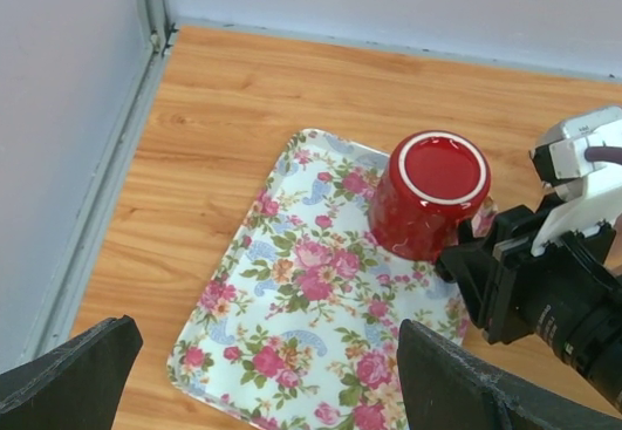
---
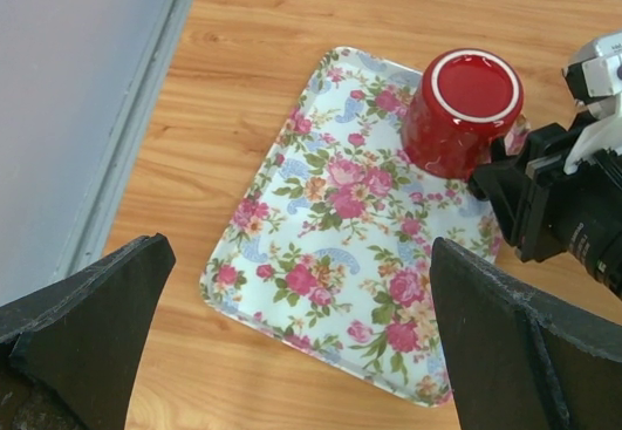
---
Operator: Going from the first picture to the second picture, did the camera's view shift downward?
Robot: yes
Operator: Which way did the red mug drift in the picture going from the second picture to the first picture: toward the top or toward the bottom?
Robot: toward the bottom
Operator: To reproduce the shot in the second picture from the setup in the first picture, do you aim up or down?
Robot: down
